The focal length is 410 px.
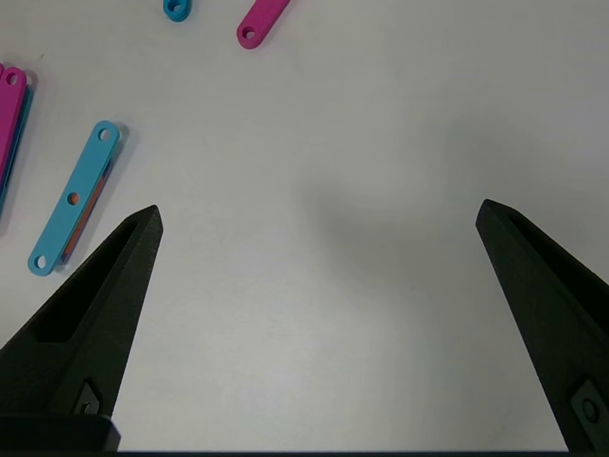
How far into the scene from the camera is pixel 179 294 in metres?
0.277

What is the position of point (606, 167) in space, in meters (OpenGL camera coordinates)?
(0.181, 0.036, -0.254)

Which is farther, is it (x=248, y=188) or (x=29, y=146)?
(x=29, y=146)

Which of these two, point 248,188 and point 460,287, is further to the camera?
point 248,188

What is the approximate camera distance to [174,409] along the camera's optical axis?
0.882 feet

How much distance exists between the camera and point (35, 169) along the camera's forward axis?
0.301 m

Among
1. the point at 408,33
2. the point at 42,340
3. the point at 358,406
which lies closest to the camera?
the point at 42,340

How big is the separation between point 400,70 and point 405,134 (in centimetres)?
4.3

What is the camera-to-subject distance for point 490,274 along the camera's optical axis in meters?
0.255

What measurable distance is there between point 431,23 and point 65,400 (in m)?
0.293

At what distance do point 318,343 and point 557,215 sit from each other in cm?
16.5

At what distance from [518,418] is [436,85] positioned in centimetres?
20.9

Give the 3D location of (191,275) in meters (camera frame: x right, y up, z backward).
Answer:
(-0.077, -0.032, -0.277)

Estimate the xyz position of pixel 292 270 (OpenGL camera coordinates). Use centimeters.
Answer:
(-0.8, -2.8, -26.9)

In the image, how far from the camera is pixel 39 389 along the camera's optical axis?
6.5 cm

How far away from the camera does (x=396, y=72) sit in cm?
27.6

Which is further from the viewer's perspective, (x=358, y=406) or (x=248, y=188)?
(x=248, y=188)

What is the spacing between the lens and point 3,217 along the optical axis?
30.1 cm

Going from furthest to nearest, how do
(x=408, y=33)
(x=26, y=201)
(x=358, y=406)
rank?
(x=26, y=201), (x=408, y=33), (x=358, y=406)

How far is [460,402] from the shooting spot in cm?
24.8

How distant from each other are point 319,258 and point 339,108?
100 millimetres

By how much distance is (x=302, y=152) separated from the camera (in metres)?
0.277

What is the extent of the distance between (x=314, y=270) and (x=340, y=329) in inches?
1.58
